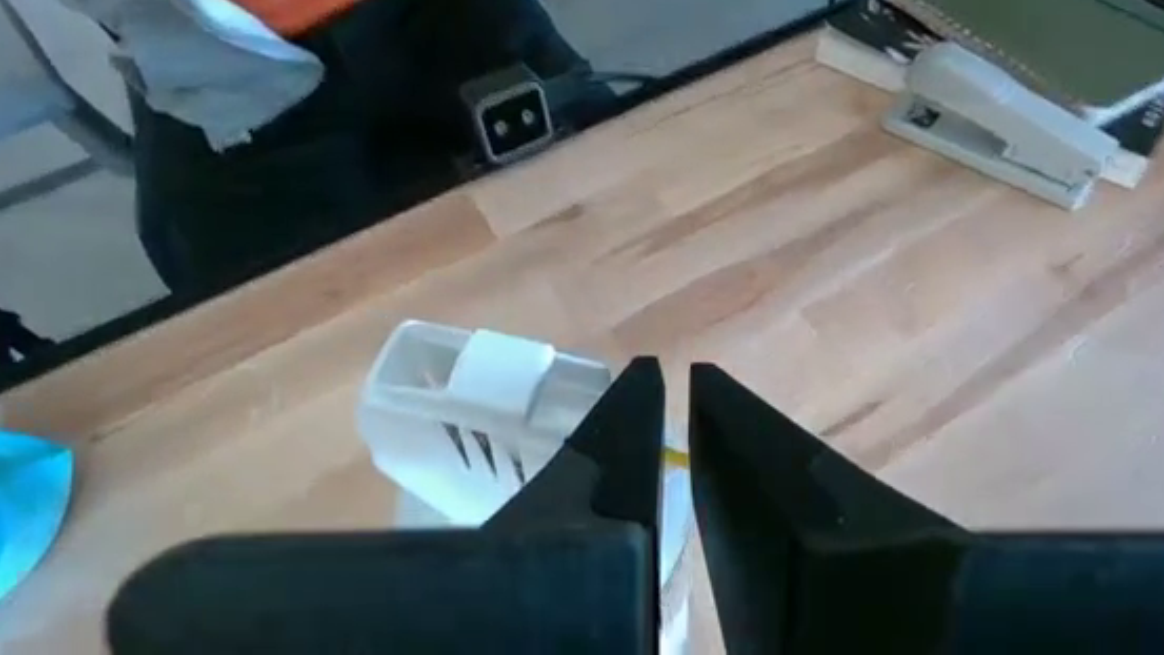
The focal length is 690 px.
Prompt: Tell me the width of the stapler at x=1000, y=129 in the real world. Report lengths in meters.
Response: 0.051

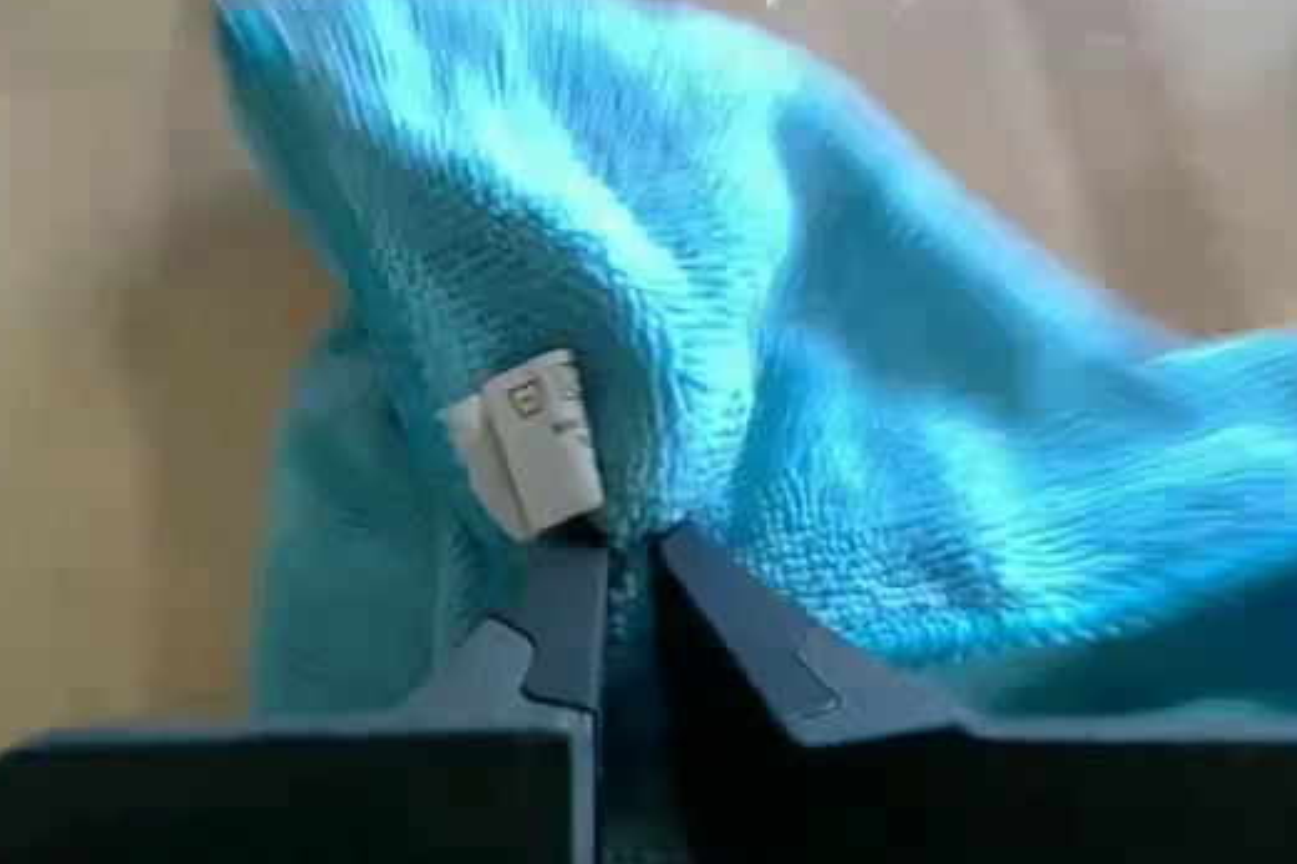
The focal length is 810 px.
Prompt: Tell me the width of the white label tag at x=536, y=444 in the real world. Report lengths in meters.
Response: 0.016

